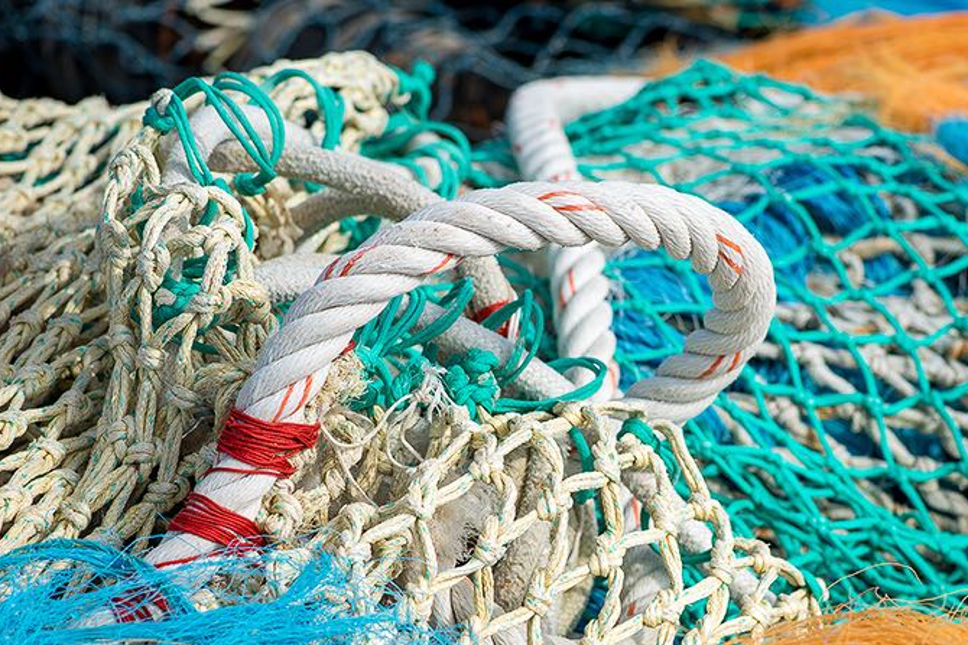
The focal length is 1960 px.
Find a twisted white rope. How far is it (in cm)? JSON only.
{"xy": [496, 235], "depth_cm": 89.6}
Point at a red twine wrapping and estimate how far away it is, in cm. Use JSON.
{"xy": [265, 443], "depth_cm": 91.1}
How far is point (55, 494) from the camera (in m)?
0.954
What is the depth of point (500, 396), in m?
1.005
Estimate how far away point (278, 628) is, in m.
0.889
